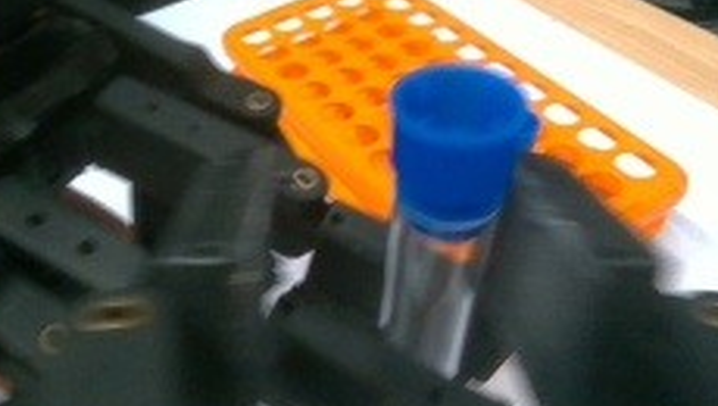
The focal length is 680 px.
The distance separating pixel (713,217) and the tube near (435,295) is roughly 31.8 cm.
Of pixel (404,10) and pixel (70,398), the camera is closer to pixel (70,398).
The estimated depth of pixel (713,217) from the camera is 35.3 cm.
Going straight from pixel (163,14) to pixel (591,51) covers 31.2 cm.
